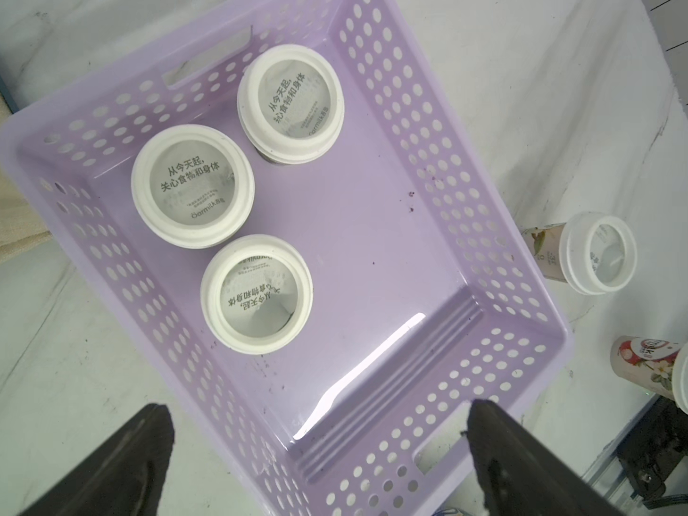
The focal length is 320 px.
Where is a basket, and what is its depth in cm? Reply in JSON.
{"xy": [330, 420], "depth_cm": 28.7}
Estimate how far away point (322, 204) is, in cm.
28.7
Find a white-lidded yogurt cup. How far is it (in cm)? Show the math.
Location: (192, 175)
Edge pixels: (153, 230), (232, 141)
Apparent size = sqrt((232 - 153)**2 + (230 - 141)**2) = 119 px
Physical size ~ 6.7 cm
Distance = focal length * physical size / apparent size = 320 * 6.7 / 119 = 18.0 cm
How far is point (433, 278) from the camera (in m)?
0.32
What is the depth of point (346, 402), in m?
0.29
